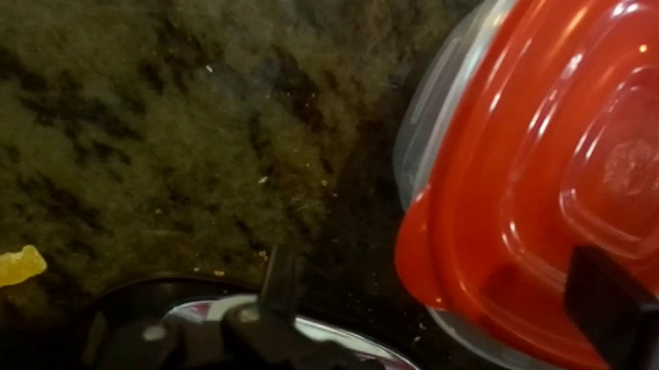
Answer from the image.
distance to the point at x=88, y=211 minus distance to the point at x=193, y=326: 3.7 inches.
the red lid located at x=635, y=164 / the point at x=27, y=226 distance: 8.8 inches.
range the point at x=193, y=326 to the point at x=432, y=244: 3.1 inches.
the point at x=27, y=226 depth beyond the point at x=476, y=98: 2.1 inches.
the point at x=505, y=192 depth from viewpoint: 6.7 inches.
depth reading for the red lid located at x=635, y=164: 7.4 inches.
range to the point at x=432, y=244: 6.5 inches.
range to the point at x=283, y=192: 9.5 inches.
